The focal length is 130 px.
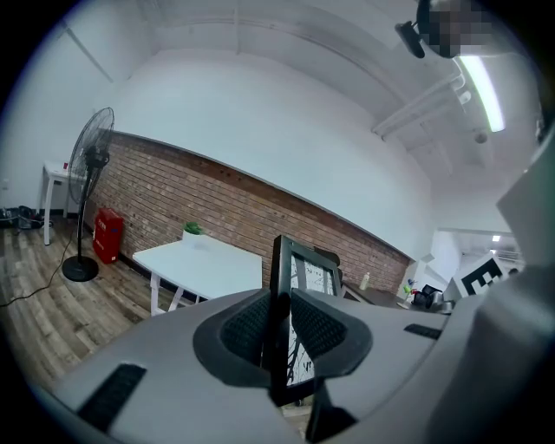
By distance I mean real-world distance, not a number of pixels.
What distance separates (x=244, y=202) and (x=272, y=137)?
0.680 m

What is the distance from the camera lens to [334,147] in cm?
122.3

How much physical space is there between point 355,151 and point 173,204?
6.673ft

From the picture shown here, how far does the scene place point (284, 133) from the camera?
1128 millimetres

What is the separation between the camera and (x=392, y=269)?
1651 millimetres

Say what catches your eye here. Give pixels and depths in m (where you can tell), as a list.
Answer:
- brick wall (217, 204): 1.174 m
- standing fan (93, 165)
- red container (107, 233)
- small green plant (191, 230): 0.720 m

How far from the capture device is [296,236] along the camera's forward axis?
1.325 metres

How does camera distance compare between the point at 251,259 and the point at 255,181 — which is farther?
the point at 255,181

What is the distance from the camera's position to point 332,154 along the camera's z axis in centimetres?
122.2

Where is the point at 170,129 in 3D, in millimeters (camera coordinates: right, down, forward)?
(-1097, -947, 924)

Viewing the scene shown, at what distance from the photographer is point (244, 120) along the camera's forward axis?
1055 mm

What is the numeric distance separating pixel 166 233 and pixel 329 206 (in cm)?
167.1

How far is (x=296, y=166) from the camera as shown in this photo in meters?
1.162

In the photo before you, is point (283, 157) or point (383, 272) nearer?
point (283, 157)

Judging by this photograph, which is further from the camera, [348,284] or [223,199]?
[348,284]

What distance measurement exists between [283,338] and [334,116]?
186.1 centimetres

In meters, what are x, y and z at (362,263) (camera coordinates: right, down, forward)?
(1.098, 0.525, 1.513)

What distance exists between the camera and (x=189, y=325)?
4.8 cm
